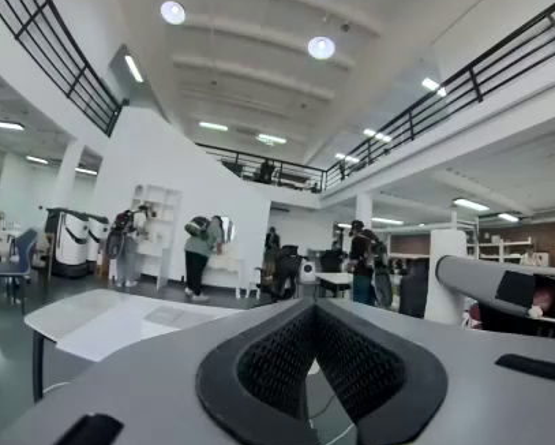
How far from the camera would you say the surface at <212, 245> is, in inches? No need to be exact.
152 in
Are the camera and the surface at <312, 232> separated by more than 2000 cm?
no
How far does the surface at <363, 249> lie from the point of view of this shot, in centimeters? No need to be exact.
227 cm
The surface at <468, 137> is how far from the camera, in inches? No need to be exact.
71 in
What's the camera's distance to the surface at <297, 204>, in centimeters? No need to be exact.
624 cm
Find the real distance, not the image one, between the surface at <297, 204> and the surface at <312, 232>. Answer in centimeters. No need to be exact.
150 cm
